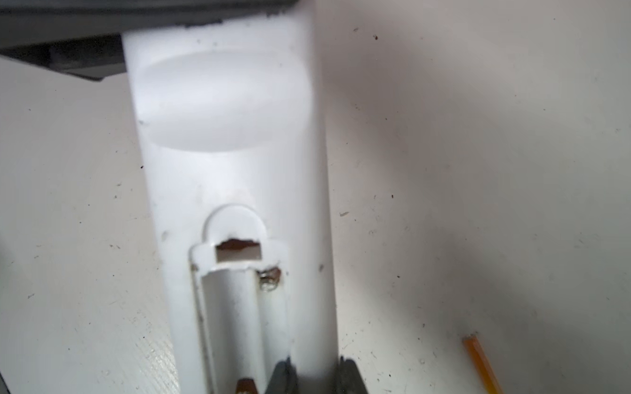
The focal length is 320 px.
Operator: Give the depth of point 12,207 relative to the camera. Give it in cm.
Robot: It's about 29.7cm away.
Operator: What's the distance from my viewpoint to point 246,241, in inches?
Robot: Around 3.4in.
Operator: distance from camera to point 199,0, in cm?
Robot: The depth is 6.6cm.
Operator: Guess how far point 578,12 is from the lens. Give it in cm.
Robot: That's 35.0cm.
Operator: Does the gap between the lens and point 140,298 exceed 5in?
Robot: yes
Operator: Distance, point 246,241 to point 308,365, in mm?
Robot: Approximately 36mm.
